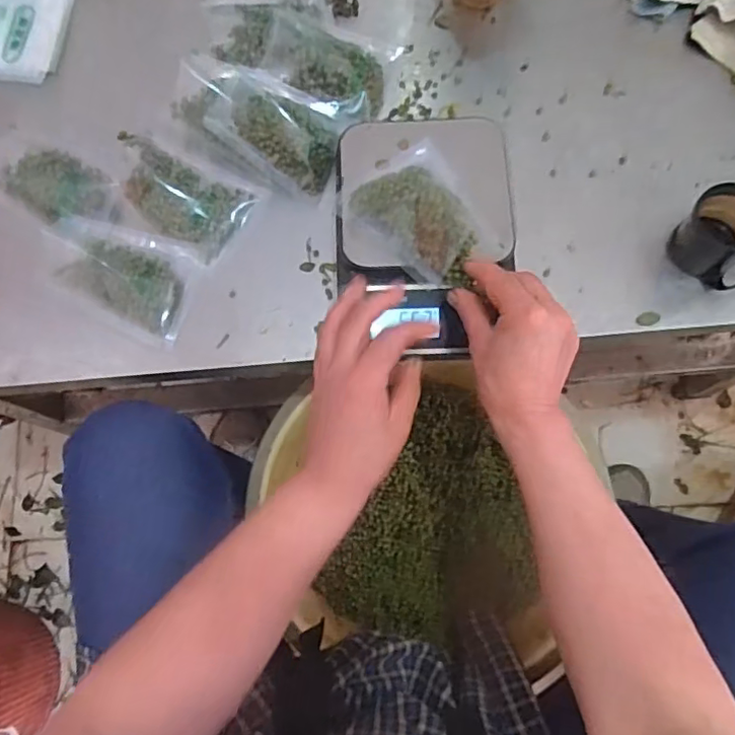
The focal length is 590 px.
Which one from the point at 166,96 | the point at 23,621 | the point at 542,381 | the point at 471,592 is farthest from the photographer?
the point at 23,621

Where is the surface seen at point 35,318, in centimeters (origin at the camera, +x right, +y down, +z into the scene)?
(-30.7, -4.5, 53.4)

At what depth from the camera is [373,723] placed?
43.0 cm

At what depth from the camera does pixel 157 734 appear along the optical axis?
316mm

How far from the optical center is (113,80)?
2.009 ft

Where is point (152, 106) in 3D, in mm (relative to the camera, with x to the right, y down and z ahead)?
(-216, -261, 596)

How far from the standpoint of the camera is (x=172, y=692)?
32.9cm

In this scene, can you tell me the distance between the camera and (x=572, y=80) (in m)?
0.627

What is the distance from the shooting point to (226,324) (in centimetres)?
53.6

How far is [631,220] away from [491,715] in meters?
0.462

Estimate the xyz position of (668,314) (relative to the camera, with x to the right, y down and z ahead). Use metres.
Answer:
(0.270, -0.046, 0.546)

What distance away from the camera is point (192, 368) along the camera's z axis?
0.526 metres

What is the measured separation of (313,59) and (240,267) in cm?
21.5

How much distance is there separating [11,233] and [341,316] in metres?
0.343

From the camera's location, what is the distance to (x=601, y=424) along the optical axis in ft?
3.249

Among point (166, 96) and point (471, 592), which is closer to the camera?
point (166, 96)

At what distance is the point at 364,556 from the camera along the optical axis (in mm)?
664

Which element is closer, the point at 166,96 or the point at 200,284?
the point at 200,284

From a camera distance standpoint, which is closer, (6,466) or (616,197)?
(616,197)

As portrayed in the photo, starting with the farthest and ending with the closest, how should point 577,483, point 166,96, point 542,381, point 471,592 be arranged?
point 471,592
point 166,96
point 542,381
point 577,483

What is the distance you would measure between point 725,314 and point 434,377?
30.1 centimetres

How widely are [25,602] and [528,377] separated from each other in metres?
0.892

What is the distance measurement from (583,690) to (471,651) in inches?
9.50
